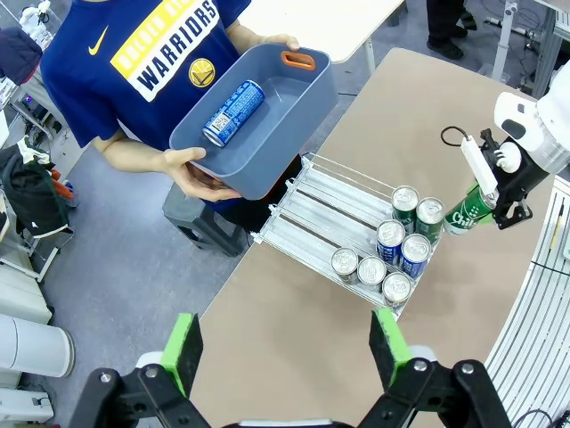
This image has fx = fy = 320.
direct distance the can at (248,97)–the blue-grey rectangular plastic bin at (296,80): 11.6 centimetres
the can at (248,97) size along longest axis: 14.0 centimetres
